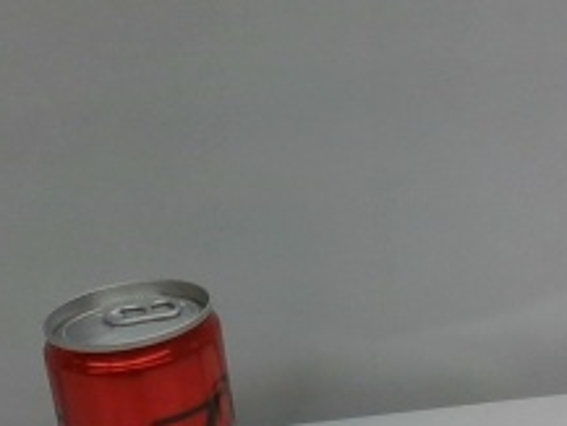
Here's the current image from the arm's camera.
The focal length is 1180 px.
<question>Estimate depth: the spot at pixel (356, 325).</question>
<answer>Approx. 61.9 cm</answer>
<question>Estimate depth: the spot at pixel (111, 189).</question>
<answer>Approx. 58.5 cm</answer>
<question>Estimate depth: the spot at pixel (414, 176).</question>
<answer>Approx. 59.9 cm</answer>
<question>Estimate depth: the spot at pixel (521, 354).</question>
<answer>Approx. 63.3 cm</answer>
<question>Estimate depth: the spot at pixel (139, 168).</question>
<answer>Approx. 58.3 cm</answer>
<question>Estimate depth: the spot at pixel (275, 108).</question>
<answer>Approx. 58.1 cm</answer>
